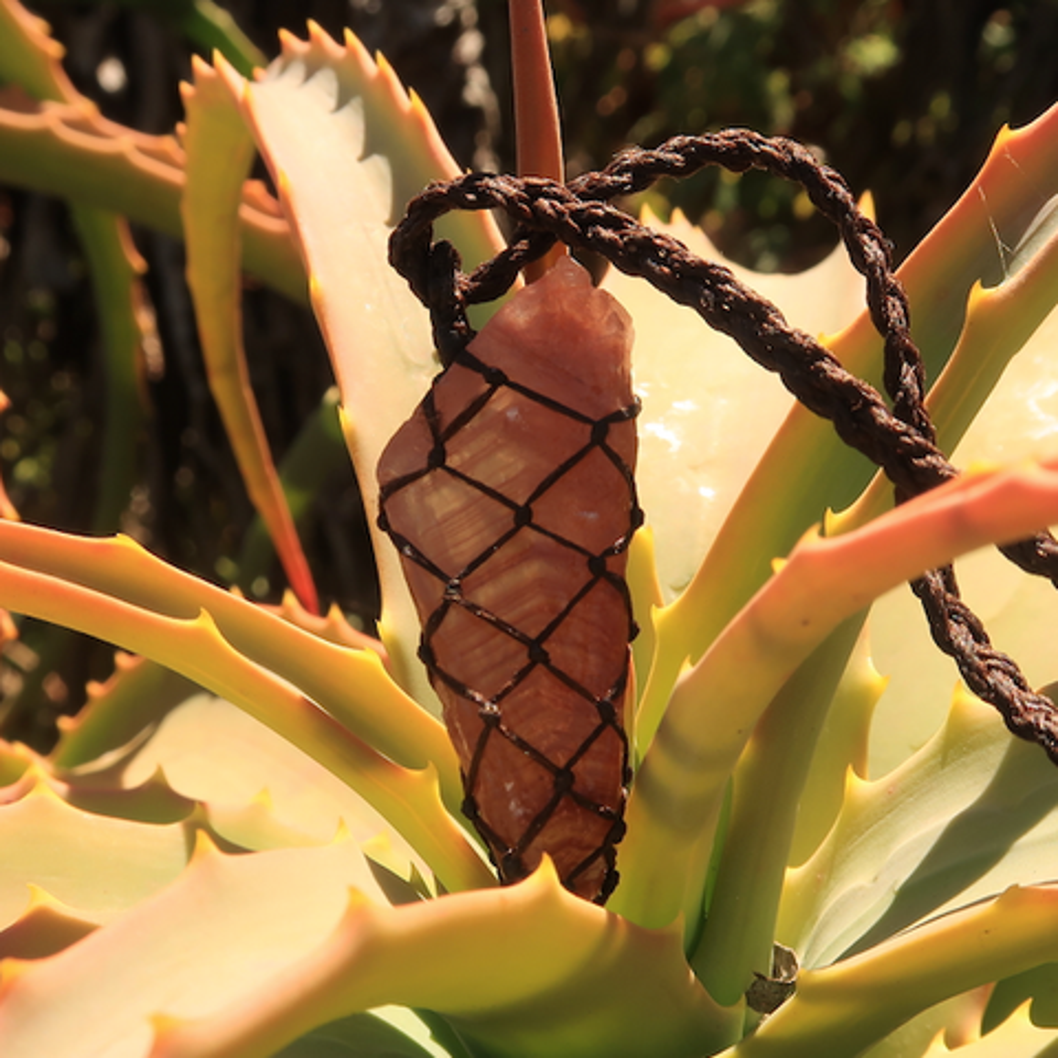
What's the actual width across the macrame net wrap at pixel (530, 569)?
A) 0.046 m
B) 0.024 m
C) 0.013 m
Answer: B) 0.024 m
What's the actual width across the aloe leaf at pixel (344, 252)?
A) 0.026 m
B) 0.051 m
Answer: A) 0.026 m
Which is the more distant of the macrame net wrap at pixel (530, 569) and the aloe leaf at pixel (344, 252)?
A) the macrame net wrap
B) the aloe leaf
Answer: B) the aloe leaf
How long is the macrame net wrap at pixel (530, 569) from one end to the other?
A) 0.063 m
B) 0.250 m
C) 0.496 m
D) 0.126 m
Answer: A) 0.063 m
